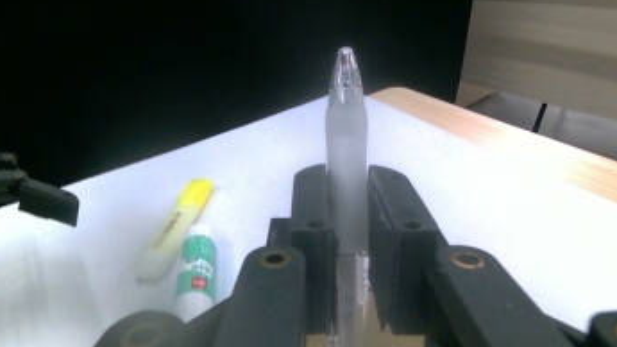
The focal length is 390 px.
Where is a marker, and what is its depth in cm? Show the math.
Pixel: (195, 281)
Edges: (179, 271), (213, 273)
Span in pixels = √((213 - 179)² + (273 - 271)²) = 34 px
Real span ≈ 2.3 cm
Depth = focal length × real span / span in pixels = 390 × 2.3 / 34 = 26.4 cm
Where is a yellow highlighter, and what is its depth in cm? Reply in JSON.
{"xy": [158, 258], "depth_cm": 29.9}
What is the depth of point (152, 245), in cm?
31.0
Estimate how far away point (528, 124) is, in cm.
180.3
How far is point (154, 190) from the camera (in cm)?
40.8
